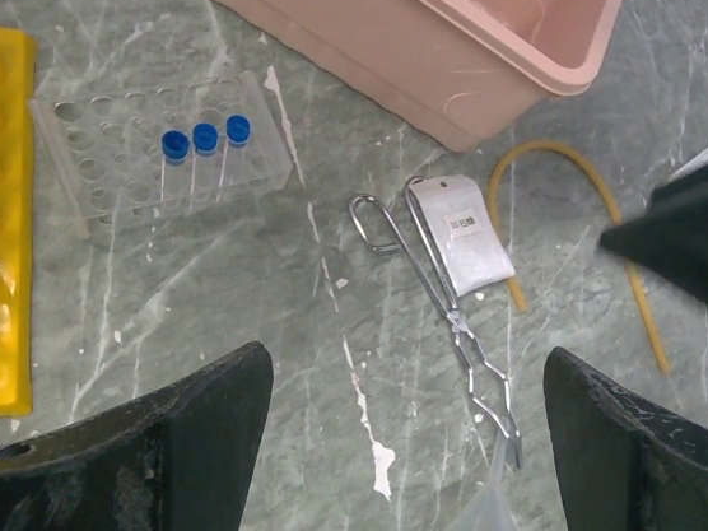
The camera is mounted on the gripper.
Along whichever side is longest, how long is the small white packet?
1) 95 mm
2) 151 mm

1)

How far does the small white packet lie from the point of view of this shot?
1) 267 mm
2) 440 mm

2)

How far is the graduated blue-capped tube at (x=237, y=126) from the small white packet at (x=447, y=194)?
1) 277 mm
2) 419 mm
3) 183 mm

3)

